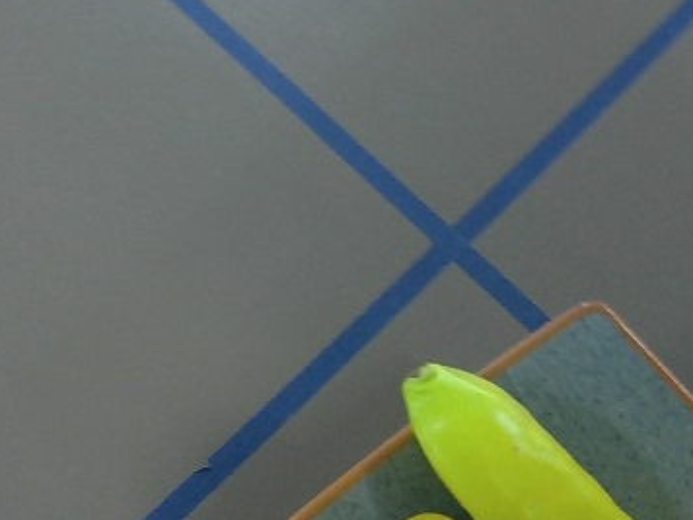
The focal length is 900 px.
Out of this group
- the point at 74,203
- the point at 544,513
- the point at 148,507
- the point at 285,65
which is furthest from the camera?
the point at 285,65

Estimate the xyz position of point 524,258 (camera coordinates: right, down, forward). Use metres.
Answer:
(0.072, -0.001, 0.377)

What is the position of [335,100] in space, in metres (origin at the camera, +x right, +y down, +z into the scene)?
(-0.005, -0.069, 0.393)

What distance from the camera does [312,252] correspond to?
0.37 metres

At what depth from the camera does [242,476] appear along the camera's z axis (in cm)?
33.9

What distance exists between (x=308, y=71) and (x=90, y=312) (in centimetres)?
14.1

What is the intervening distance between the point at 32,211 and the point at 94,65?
0.07 metres

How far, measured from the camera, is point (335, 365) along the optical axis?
0.36 m

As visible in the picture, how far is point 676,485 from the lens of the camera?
0.30 m

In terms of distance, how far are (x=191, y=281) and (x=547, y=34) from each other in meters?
0.19

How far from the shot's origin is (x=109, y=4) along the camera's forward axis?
1.307 feet

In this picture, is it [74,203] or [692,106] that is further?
[692,106]

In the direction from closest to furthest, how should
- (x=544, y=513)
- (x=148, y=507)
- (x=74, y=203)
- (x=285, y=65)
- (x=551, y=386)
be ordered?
1. (x=544, y=513)
2. (x=551, y=386)
3. (x=148, y=507)
4. (x=74, y=203)
5. (x=285, y=65)

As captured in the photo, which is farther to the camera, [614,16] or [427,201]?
[614,16]

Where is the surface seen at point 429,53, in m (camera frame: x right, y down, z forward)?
(0.036, -0.091, 0.403)

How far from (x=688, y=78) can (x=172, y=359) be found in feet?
0.83

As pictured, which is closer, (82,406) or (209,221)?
(82,406)

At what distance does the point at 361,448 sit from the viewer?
346 millimetres

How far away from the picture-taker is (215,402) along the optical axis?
1.137 feet

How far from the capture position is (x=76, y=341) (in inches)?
13.74

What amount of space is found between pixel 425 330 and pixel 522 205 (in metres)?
0.07

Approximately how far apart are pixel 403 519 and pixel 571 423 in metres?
0.06

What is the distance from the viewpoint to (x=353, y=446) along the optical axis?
346 mm
